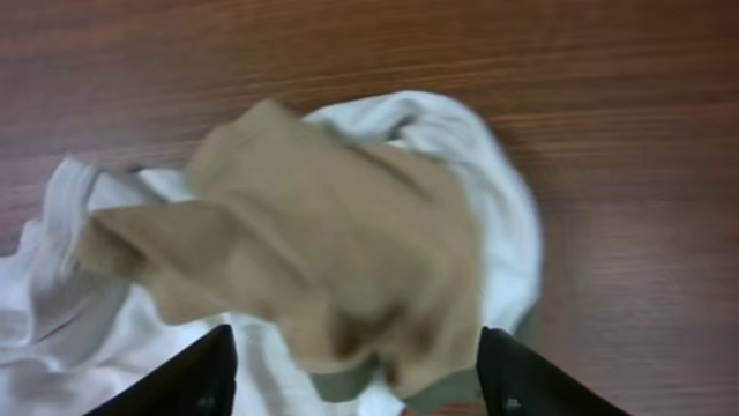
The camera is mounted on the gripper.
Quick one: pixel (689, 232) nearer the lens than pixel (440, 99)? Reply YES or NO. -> NO
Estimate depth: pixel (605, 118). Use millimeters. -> Approximately 162 millimeters
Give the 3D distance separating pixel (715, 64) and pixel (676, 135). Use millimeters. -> Approximately 36 millimeters
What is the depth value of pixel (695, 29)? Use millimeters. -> Approximately 163 millimeters
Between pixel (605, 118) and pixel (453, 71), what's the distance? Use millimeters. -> Approximately 69 millimeters
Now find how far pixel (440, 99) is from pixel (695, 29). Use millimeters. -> Approximately 130 millimeters
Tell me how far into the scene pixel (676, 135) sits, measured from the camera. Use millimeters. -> Approximately 159 millimeters
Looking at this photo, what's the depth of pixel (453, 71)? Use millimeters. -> Approximately 169 millimeters
